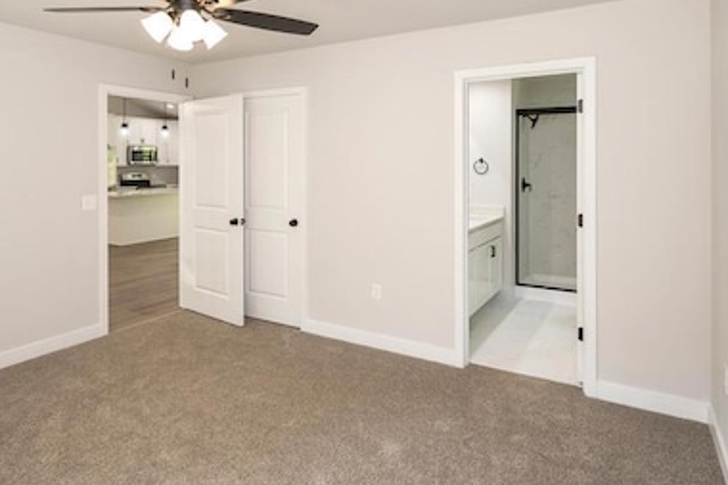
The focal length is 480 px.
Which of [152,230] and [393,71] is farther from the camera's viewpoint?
[152,230]

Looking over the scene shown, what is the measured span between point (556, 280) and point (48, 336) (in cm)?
495

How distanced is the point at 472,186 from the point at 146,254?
515 centimetres

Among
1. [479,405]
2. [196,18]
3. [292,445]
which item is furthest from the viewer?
[479,405]

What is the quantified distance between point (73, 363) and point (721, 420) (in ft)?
13.3

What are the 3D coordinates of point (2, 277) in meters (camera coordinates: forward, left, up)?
(3.43, 2.68, -0.24)

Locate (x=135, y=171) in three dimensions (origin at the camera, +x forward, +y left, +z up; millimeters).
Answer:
(8732, 4384, 1385)

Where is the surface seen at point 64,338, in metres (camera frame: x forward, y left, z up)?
(3.85, 2.44, -0.75)

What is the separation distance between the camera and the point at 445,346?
3792mm

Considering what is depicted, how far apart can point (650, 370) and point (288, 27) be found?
116 inches

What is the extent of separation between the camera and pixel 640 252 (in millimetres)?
3092

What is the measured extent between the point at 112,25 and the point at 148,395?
2593 millimetres

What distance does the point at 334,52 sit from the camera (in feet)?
12.8

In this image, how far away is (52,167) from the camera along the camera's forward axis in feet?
11.9

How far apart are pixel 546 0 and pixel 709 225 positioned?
162cm

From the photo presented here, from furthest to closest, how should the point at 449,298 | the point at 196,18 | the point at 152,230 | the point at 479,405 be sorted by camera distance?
the point at 152,230 > the point at 449,298 > the point at 479,405 > the point at 196,18

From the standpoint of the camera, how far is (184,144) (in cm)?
466

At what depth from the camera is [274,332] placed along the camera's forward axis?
435cm

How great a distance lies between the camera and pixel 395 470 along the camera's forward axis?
2.48 metres

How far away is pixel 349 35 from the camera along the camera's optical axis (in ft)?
11.9

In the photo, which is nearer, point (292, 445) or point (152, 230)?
point (292, 445)

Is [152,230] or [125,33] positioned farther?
[152,230]

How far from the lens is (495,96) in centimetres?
505
